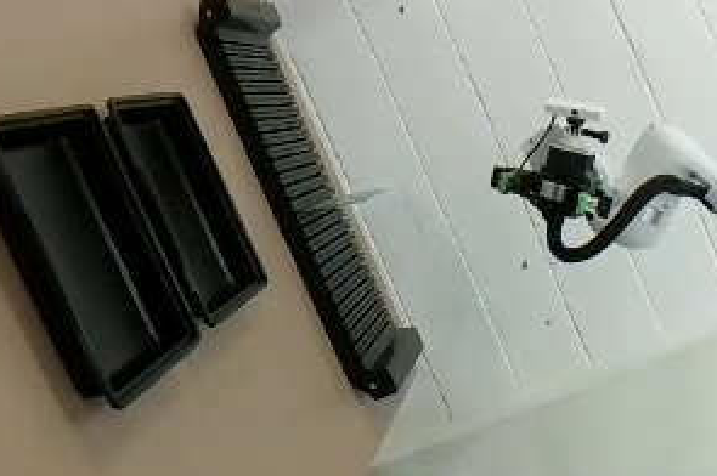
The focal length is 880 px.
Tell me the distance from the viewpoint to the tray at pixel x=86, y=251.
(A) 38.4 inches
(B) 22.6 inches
B
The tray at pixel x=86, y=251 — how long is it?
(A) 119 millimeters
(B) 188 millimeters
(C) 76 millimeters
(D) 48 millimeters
B
